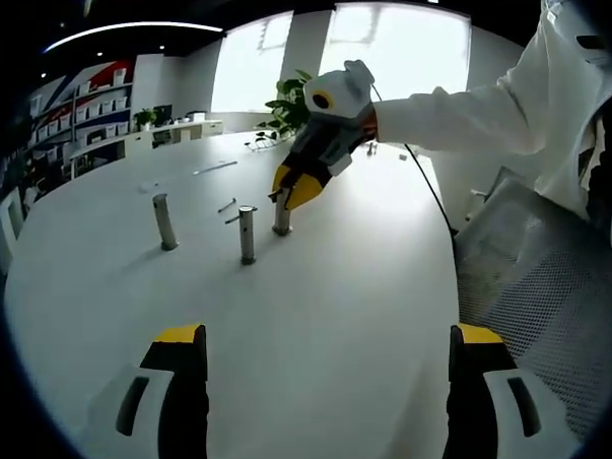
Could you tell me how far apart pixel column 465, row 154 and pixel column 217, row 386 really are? About 249.9 cm
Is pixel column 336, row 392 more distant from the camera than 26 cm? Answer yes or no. No
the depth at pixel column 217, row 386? About 11.0 cm
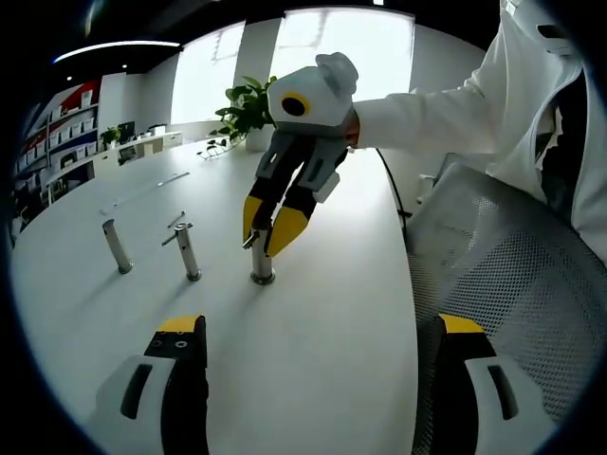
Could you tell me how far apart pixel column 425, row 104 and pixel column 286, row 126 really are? About 17.7 cm
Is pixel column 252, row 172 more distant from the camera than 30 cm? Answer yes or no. Yes
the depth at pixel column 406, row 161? About 206.2 cm
